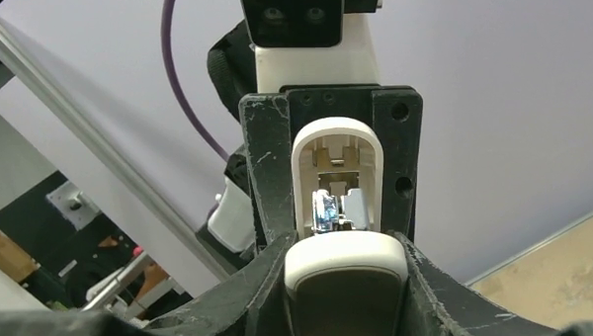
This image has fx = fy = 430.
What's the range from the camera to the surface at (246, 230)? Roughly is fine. 51 centimetres from the camera.
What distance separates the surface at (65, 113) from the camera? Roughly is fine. It's 83 centimetres away.
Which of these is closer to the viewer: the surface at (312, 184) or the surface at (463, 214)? The surface at (312, 184), it seems.
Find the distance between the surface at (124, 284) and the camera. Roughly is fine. 128 centimetres from the camera.
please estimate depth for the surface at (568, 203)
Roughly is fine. Maybe 80 centimetres.
